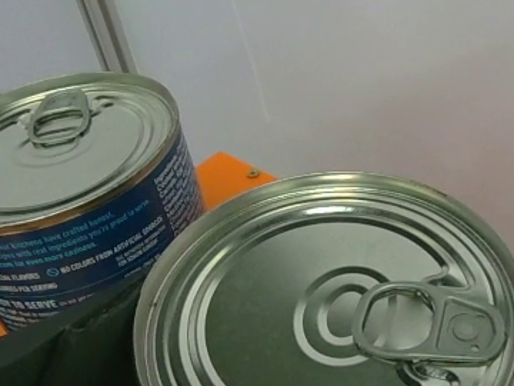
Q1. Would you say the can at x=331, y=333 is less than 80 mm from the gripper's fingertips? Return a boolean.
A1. true

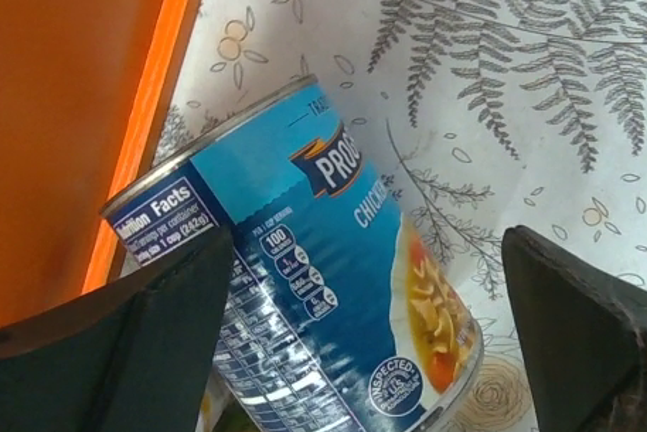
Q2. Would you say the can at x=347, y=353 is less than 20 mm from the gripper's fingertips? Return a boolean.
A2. false

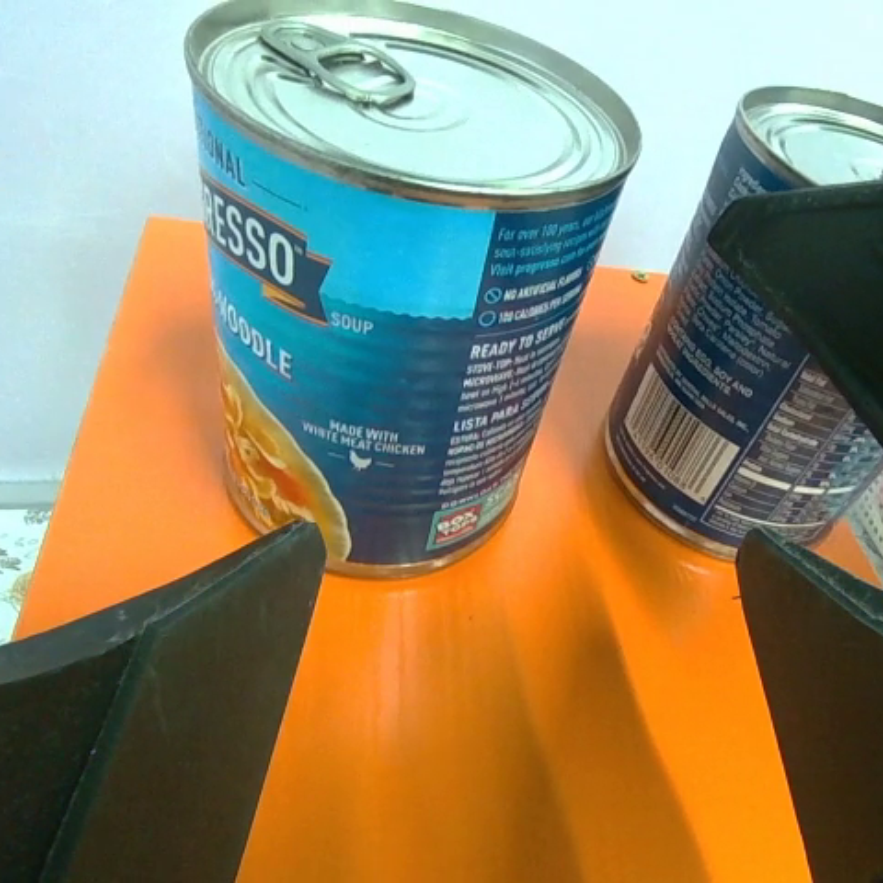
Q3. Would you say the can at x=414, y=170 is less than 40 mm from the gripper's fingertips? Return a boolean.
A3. false

